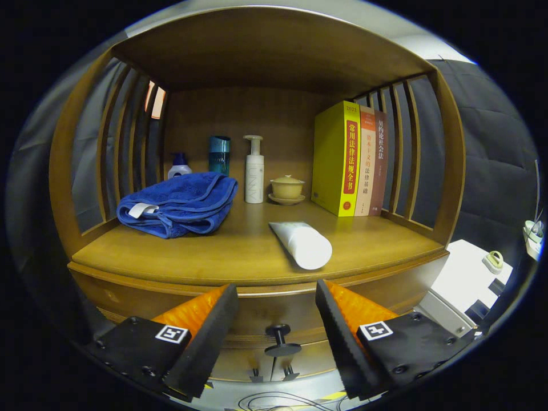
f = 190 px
<question>From this vantage point, how far off is the countertop at (224,251)? Tell me briefly.</question>
<answer>Depth: 21 cm.</answer>
<question>From this vantage point, how far off is point (401,249)? Tell me briefly.</question>
<answer>Depth: 21 cm.</answer>
<question>From this vantage point, how far off is point (248,177)? Tell me briefly.</question>
<answer>Depth: 45 cm.</answer>
<question>From this vantage point, how far off is the small blue-capped bottle at (179,166)? Tell me briefly.</question>
<answer>Depth: 42 cm.</answer>
<question>From this vantage point, how far off is point (248,117)? Tell me briefly.</question>
<answer>Depth: 44 cm.</answer>
<question>From this vantage point, how far off is the teal bottle at (219,154)? Tell me briefly.</question>
<answer>Depth: 42 cm.</answer>
<question>Tell me how far into the scene the white tube at (302,244) sits, measured from the camera. Answer in a sentence.</question>
<answer>It's about 17 cm away.</answer>
<question>Estimate how far from the lens point (418,261) is. Answer in a sentence.</question>
<answer>It's 18 cm away.</answer>
